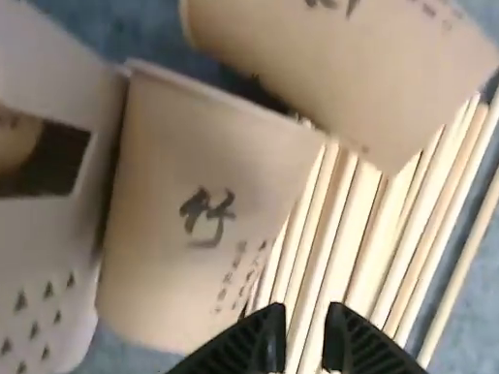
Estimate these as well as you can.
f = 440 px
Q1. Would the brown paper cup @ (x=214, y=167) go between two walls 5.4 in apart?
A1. Yes

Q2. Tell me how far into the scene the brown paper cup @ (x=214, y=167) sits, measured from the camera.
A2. About 0.128 m.

